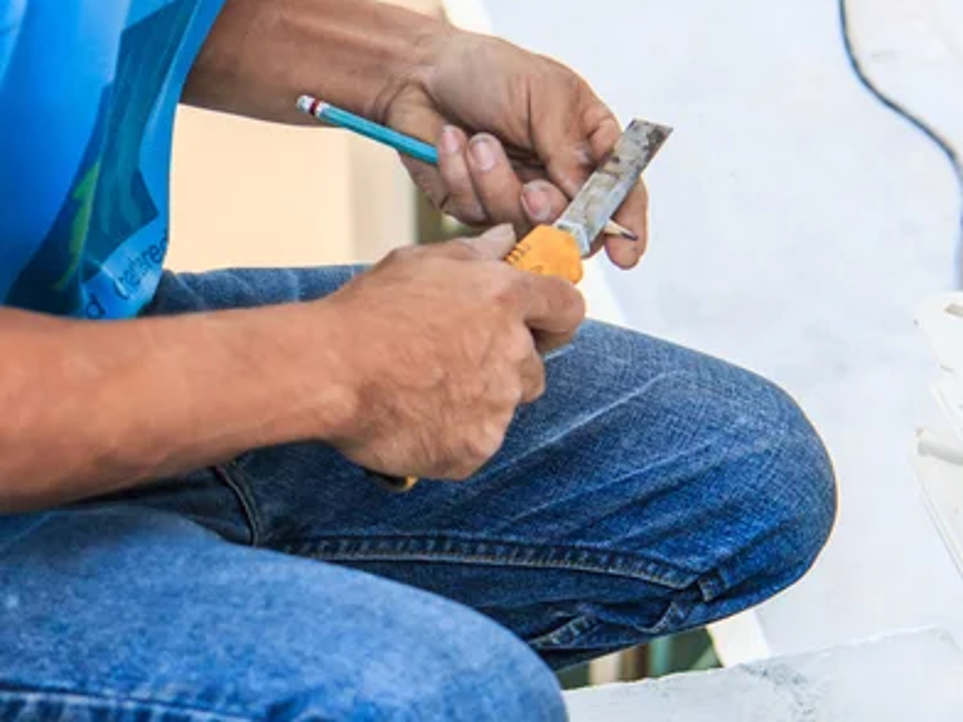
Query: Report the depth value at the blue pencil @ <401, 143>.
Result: around 1.46 metres
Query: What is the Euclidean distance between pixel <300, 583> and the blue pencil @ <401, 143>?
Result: around 0.30 metres
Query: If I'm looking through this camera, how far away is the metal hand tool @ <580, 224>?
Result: around 1.43 metres
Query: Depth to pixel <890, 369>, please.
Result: around 2.03 metres
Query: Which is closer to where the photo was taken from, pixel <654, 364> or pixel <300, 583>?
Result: pixel <300, 583>
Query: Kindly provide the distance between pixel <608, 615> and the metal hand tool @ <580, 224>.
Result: around 0.21 metres
